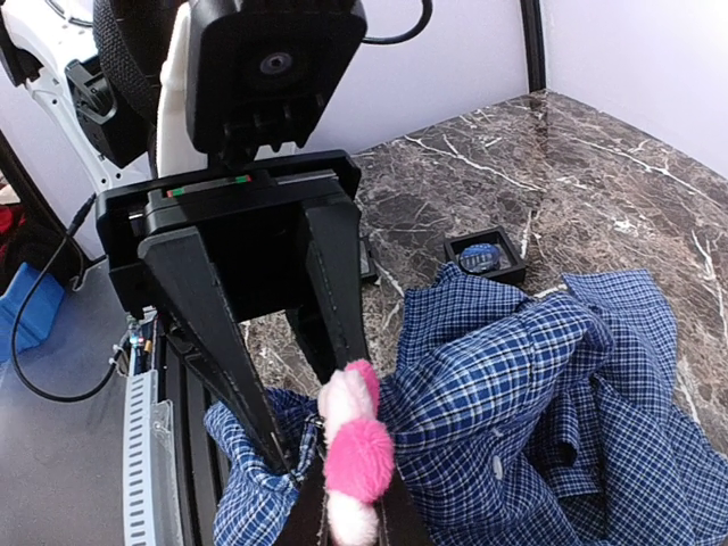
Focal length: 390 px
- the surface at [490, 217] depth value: 44.8cm
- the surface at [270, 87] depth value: 8.0cm
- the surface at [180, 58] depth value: 8.3cm
